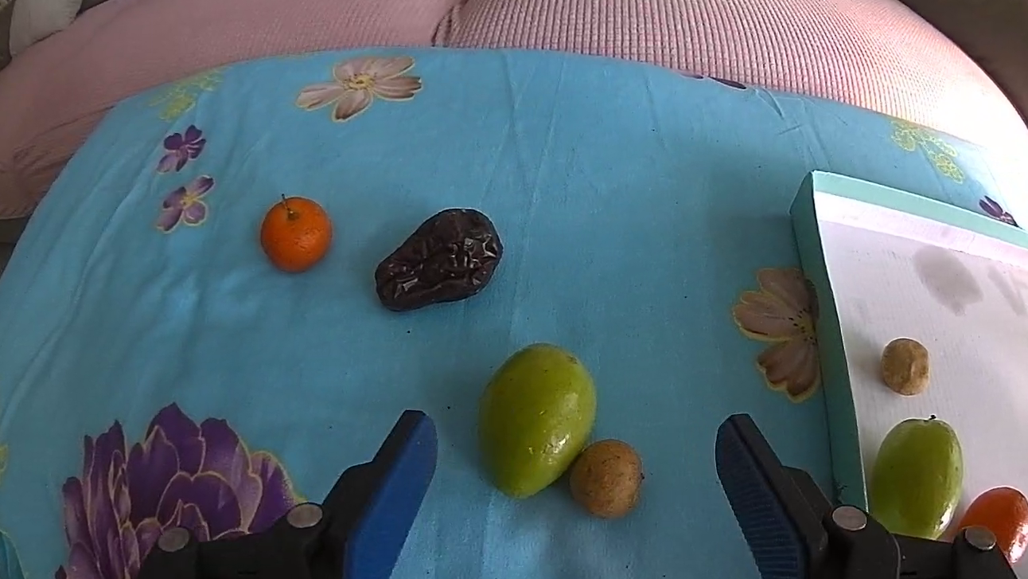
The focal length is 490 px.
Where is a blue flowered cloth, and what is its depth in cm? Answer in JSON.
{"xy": [671, 281], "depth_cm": 21.6}
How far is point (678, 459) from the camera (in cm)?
16.8
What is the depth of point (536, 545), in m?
0.146
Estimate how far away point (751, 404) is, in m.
0.183
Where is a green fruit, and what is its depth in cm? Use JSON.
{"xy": [539, 403], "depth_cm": 14.8}
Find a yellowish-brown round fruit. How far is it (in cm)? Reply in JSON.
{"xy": [605, 479], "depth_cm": 14.3}
